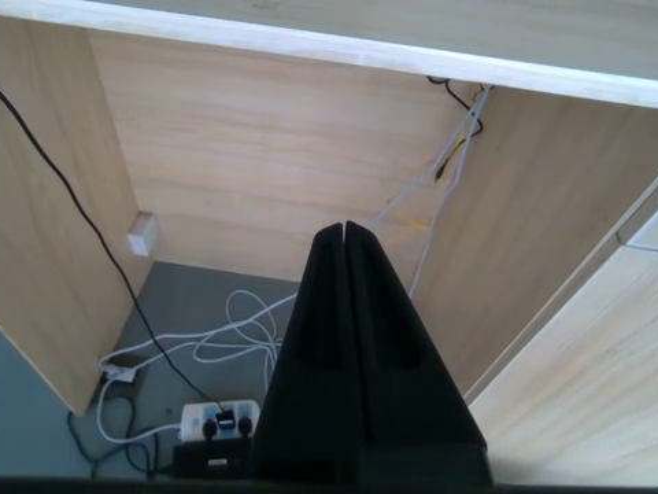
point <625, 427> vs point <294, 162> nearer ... Point <625, 427>.
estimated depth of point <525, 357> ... 22 inches.
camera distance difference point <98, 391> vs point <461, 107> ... 8 inches.
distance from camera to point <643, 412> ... 26 inches.
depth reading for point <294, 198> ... 40 inches.
